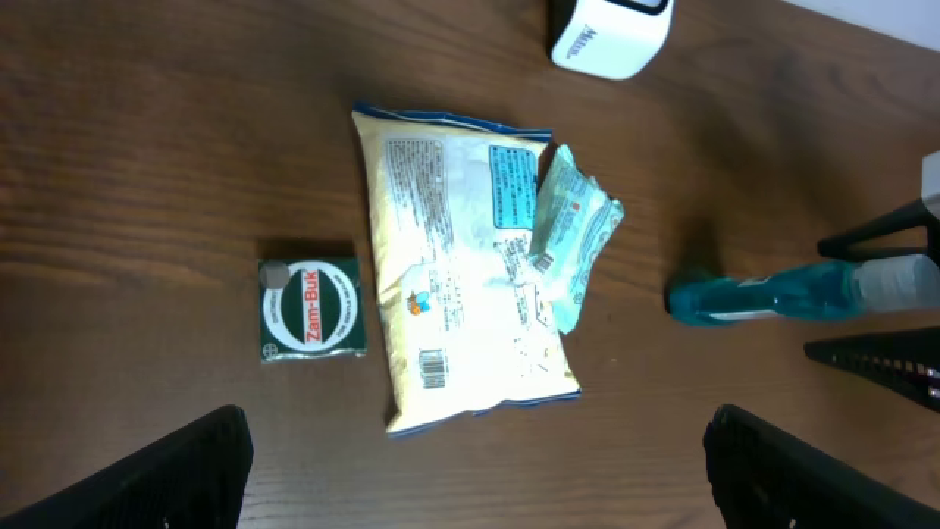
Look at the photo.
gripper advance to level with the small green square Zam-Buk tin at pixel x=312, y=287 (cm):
18.7
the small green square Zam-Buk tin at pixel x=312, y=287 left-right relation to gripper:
left
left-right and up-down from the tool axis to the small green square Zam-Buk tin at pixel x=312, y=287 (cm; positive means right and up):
-10.0, -6.9
